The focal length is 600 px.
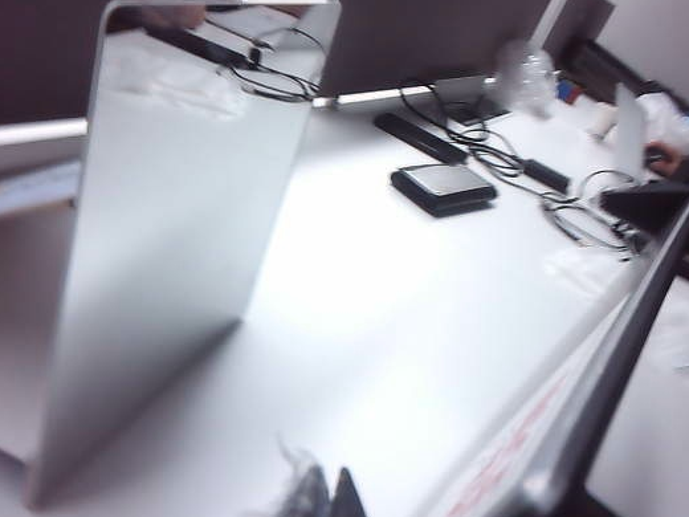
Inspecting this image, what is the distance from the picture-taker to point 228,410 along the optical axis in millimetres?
376

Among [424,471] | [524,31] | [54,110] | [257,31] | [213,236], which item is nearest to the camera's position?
[257,31]

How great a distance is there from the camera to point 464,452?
41.7 cm

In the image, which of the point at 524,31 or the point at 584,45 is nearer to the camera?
the point at 524,31

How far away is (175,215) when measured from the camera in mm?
281

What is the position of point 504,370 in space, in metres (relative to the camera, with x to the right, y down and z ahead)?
(0.140, 0.098, 0.519)

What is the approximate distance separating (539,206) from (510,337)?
0.410 m

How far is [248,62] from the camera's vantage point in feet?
0.873

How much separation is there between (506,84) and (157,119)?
4.404ft

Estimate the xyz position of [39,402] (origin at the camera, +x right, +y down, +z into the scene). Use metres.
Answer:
(-0.150, 0.071, 0.311)

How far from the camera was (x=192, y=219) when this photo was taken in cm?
29.9

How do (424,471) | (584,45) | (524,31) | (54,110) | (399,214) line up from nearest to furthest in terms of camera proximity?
(424,471) < (54,110) < (399,214) < (524,31) < (584,45)

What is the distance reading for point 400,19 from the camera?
0.971 m

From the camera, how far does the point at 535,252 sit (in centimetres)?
76.2

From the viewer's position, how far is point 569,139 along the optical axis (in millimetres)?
1353

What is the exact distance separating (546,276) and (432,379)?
308 millimetres

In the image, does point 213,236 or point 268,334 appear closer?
point 213,236

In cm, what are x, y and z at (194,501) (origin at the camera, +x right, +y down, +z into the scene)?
(-7.7, 12.5, 31.8)

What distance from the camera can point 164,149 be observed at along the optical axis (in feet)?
0.801

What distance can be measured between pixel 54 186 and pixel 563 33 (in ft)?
5.093

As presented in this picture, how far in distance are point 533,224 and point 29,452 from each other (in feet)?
2.323

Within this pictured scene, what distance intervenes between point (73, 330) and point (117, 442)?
0.346 feet

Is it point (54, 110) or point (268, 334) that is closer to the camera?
point (268, 334)
